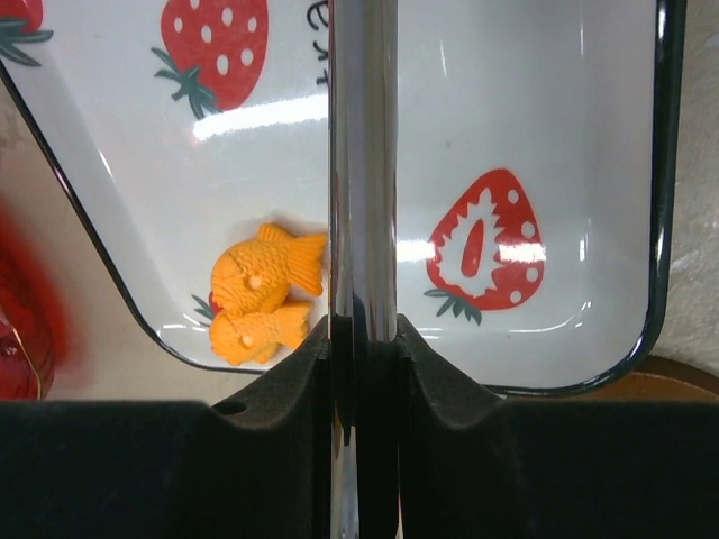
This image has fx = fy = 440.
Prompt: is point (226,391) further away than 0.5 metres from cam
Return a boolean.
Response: false

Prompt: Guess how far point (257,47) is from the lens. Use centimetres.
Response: 16.5 centimetres or so.

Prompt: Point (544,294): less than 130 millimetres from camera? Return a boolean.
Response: false

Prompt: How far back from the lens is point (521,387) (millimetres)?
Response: Close to 182 millimetres.

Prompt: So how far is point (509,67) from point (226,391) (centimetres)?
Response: About 25.6 centimetres, straight-line.

